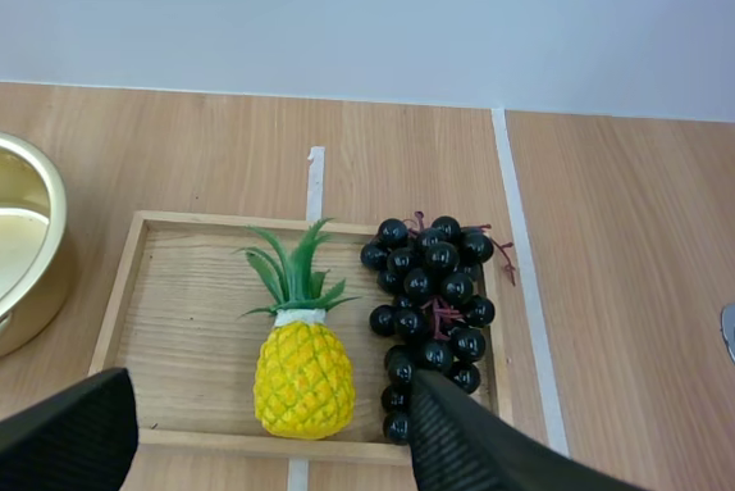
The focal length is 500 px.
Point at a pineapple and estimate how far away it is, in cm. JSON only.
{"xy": [304, 380], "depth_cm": 26.4}
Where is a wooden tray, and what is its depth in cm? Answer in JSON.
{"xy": [173, 327], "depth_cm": 33.6}
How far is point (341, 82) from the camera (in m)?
0.440
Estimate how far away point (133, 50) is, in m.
0.417
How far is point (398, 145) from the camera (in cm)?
43.2
